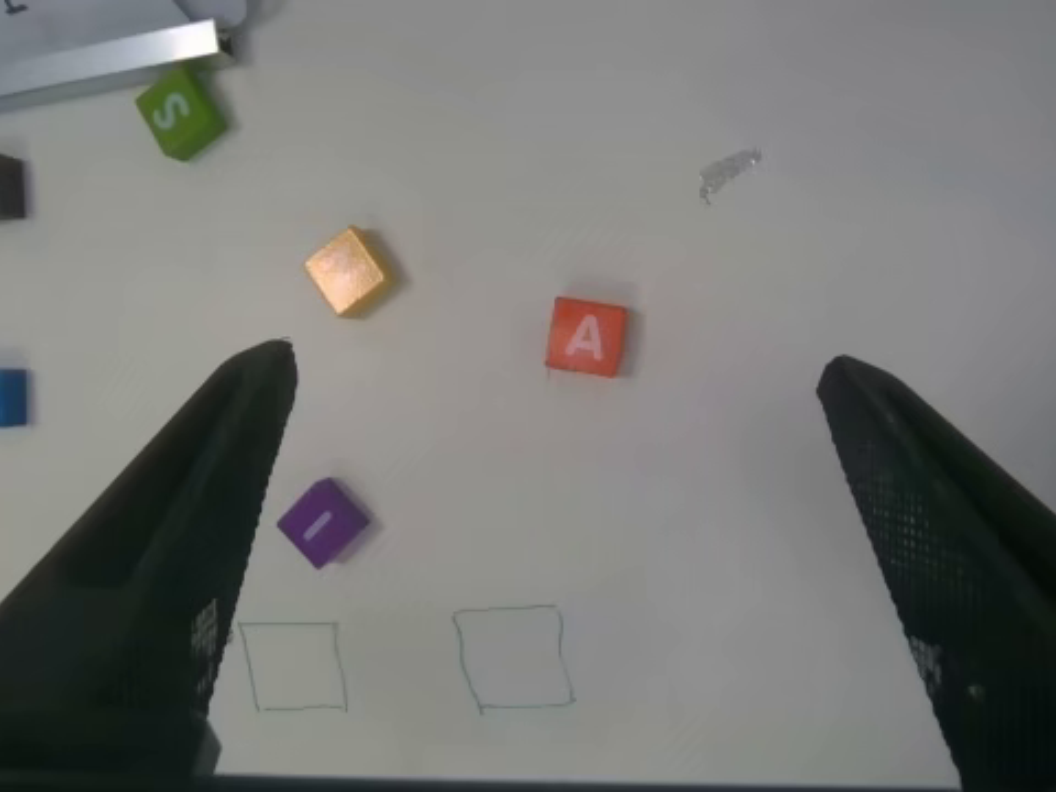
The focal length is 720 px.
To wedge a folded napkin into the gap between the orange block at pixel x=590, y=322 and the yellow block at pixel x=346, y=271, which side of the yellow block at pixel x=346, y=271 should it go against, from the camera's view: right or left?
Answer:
right
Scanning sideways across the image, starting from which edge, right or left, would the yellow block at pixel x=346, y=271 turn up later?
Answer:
right
